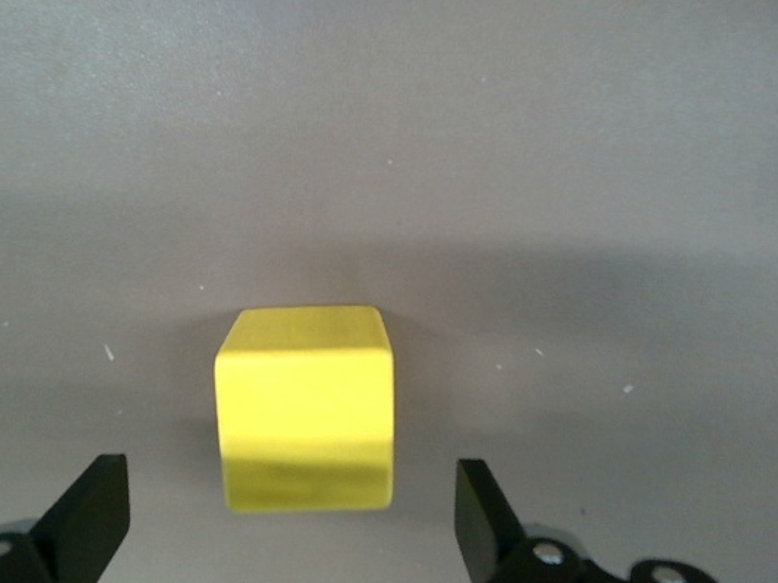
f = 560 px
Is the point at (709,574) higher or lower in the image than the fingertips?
lower
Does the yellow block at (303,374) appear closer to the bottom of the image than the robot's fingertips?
no
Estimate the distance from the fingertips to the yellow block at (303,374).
3 cm
